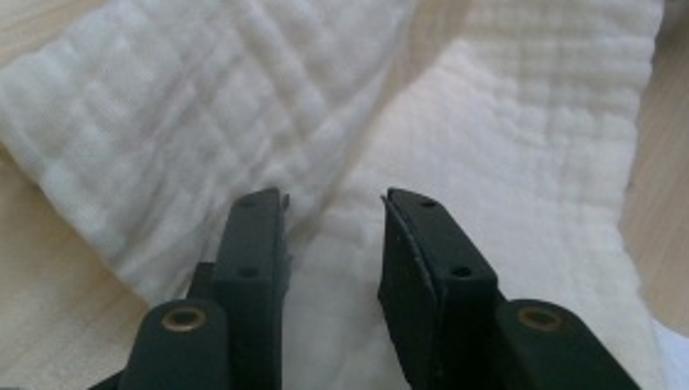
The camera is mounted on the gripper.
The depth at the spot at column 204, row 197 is 3.7 in.
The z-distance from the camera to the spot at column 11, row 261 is 3.8 in.
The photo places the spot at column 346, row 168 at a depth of 4.9 in.
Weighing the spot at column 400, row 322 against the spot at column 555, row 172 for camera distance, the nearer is the spot at column 400, row 322.
